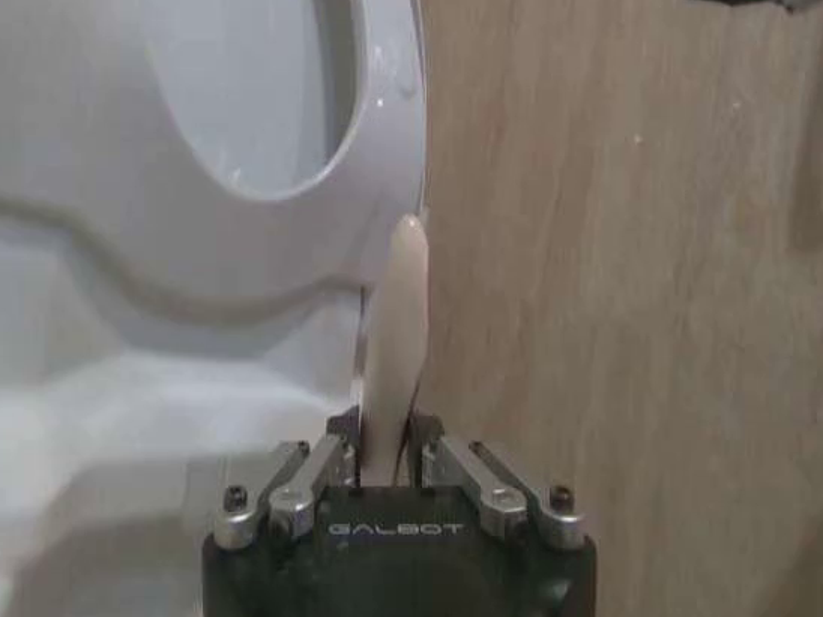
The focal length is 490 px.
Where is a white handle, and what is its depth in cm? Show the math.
Location: (400, 319)
Edge pixels: (367, 346), (427, 351)
Size in the image = √((427 − 367)² + (351 − 346)²) = 60 px
Actual size ≈ 2.4 cm
Distance = focal length × actual size / size in the image = 490 × 2.4 / 60 = 19.6 cm
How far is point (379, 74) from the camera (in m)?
0.45
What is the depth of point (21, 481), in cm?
26.6
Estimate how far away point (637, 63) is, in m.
0.66
